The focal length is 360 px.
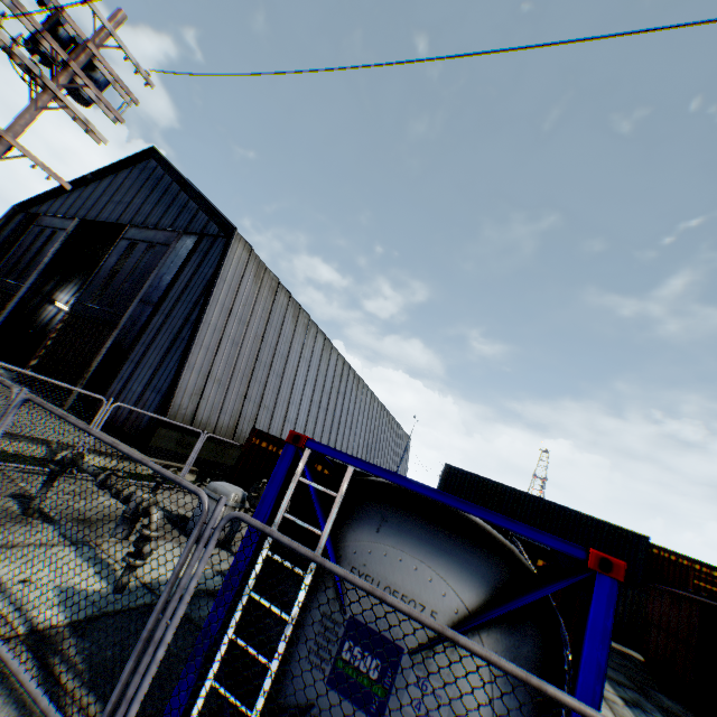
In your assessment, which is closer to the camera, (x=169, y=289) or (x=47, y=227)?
(x=169, y=289)

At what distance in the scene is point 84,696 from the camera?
136 inches

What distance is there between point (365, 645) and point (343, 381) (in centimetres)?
2867

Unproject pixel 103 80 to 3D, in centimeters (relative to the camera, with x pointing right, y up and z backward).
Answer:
(-575, 628, -809)

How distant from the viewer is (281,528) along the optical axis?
362 cm

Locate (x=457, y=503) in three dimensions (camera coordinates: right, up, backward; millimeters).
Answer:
(834, -1220, -3016)

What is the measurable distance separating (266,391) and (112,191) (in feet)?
58.6

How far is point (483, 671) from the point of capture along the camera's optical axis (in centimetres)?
260

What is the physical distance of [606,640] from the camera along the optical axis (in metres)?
2.40

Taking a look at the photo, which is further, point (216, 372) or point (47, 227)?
point (47, 227)

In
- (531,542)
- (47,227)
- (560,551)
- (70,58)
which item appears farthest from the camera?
(47,227)

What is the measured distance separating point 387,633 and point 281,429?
797 inches

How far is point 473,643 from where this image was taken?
7.64 ft

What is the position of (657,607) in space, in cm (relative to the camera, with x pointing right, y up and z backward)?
(1390, -1160, -1669)

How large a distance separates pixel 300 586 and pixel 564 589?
990 centimetres

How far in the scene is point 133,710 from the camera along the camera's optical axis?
2795 millimetres

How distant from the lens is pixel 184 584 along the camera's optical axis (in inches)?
122

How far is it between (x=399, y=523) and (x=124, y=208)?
89.0 feet

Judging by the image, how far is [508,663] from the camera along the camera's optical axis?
87.9 inches

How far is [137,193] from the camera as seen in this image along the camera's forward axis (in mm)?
23156

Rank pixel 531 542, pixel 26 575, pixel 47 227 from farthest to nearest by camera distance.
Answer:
pixel 47 227 → pixel 26 575 → pixel 531 542

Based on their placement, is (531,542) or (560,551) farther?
(531,542)

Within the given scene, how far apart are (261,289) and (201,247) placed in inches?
144
